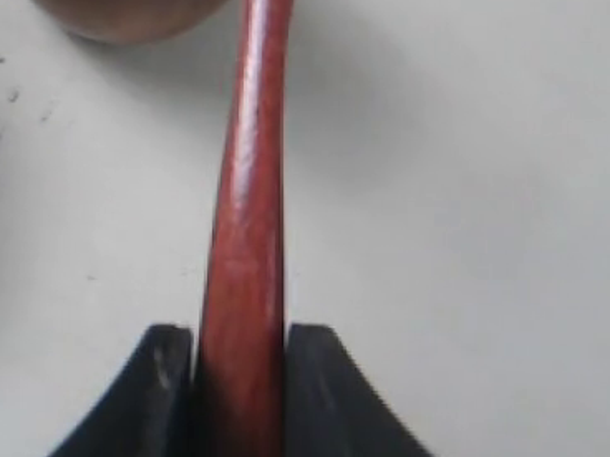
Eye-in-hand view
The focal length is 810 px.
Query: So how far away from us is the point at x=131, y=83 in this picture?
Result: Roughly 0.258 m from the viewpoint.
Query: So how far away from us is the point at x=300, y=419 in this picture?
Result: Roughly 0.099 m from the viewpoint.
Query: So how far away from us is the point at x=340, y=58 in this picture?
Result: Roughly 0.293 m from the viewpoint.
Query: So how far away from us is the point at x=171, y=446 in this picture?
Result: Roughly 0.089 m from the viewpoint.
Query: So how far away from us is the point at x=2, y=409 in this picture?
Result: Roughly 0.240 m from the viewpoint.
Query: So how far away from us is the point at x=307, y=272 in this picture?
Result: Roughly 0.285 m from the viewpoint.
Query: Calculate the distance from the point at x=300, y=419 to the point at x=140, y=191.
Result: About 0.172 m, straight-line.
